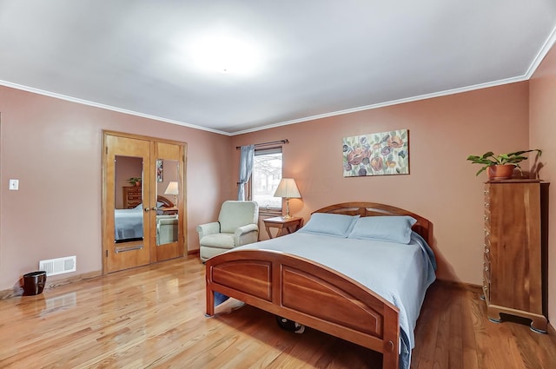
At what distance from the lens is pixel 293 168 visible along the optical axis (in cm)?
463

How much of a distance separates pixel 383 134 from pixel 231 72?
7.32ft

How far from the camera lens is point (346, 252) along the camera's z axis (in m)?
2.45

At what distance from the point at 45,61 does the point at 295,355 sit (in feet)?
11.0

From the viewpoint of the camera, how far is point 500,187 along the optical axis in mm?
2420

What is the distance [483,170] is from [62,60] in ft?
13.9

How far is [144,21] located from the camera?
1.86 metres

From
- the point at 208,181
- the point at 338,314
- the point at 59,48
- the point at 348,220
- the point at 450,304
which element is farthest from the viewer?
the point at 208,181

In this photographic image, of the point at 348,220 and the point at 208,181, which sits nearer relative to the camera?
the point at 348,220

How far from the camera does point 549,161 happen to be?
7.52ft

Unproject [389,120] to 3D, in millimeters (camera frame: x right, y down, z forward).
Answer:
(1546, -890, 3678)

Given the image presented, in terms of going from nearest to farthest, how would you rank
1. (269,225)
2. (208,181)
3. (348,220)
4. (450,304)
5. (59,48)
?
(59,48) < (450,304) < (348,220) < (269,225) < (208,181)

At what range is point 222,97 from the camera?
343 cm

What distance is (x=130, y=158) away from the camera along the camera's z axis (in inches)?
160

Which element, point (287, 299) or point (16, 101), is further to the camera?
point (16, 101)

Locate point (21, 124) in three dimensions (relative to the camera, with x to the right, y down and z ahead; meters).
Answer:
(-3.01, -0.70, 3.11)

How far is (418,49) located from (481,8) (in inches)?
20.7

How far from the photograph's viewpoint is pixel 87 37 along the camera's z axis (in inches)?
81.4

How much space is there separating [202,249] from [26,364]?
250cm

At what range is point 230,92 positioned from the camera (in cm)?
325

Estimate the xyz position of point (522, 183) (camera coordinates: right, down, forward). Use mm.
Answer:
(2152, -8, 2336)

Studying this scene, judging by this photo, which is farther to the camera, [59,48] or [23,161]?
[23,161]

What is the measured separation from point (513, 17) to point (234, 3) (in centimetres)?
192
